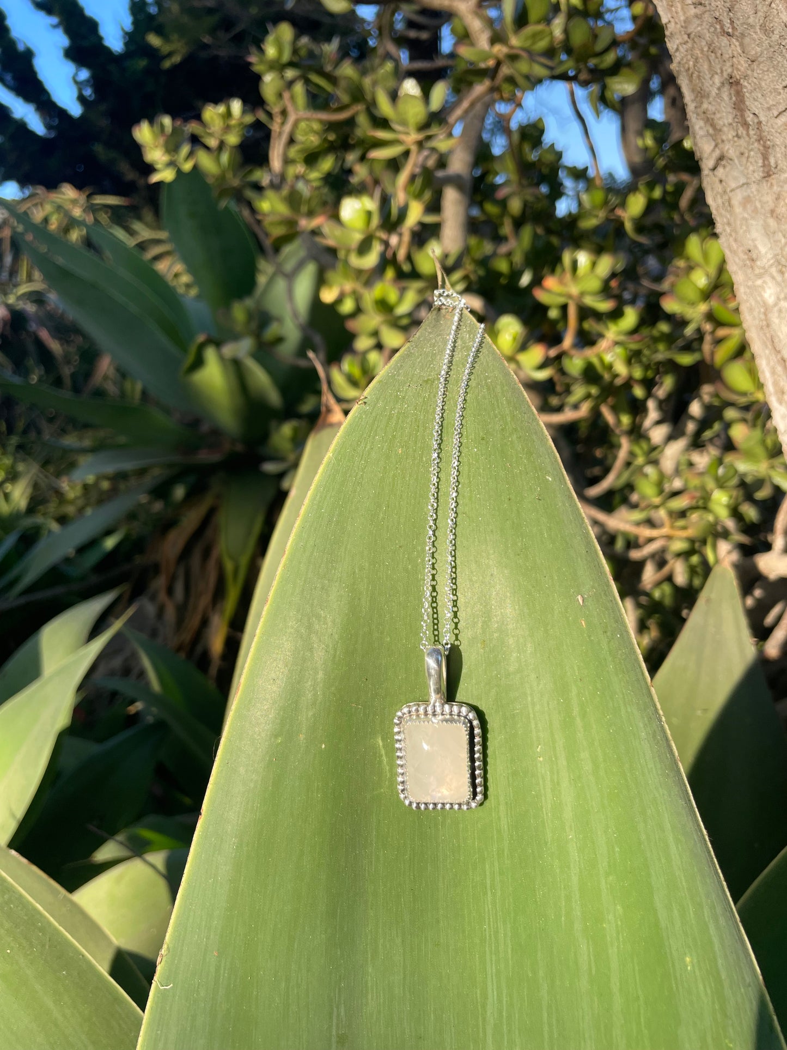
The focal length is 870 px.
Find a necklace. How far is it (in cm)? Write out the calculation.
Pixel: (440, 721)
Opposite edges: (435, 805), (452, 293)
Size in the image = √((452 - 435)² + (805 - 293)²) = 512 px
Physical size ≈ 11.9 cm
Distance from the camera = focal length · physical size / size in the image = 870 · 11.9 / 512 = 20.2 cm
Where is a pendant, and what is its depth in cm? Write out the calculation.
Pixel: (438, 747)
Opposite edges: (429, 648), (444, 807)
Size in the image = √((444 - 429)² + (807 - 648)²) = 160 px
Physical size ≈ 3.7 cm
Distance from the camera = focal length · physical size / size in the image = 870 · 3.7 / 160 = 20.1 cm
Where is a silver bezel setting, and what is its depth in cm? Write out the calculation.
Pixel: (472, 752)
Opposite edges: (430, 704), (457, 808)
Size in the image = √((457 - 430)² + (808 - 704)²) = 107 px
Physical size ≈ 2.5 cm
Distance from the camera = focal length · physical size / size in the image = 870 · 2.5 / 107 = 20.3 cm
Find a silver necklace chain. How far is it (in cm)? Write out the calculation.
Pixel: (452, 490)
Opposite edges: (427, 648), (456, 292)
Size in the image = √((456 - 427)² + (648 - 292)²) = 357 px
Physical size ≈ 8.5 cm
Distance from the camera = focal length · physical size / size in the image = 870 · 8.5 / 357 = 20.7 cm
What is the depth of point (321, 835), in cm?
19.7
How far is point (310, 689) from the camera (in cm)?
20.0
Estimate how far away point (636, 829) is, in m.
0.18
